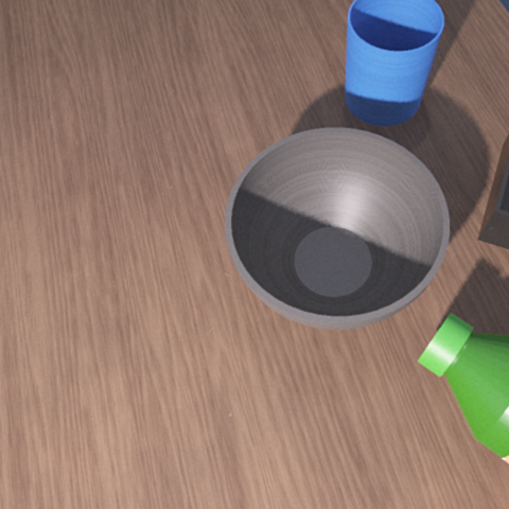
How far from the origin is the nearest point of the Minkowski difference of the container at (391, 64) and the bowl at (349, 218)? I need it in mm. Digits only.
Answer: 50
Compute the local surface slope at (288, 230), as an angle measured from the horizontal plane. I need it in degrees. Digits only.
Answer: 41
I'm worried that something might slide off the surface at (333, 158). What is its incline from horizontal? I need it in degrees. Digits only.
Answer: 70
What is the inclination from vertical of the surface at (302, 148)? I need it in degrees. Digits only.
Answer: 9
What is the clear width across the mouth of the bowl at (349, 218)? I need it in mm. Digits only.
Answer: 109
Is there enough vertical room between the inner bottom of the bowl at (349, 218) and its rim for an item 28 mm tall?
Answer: Yes
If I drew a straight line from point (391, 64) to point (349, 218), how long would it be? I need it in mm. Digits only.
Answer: 95
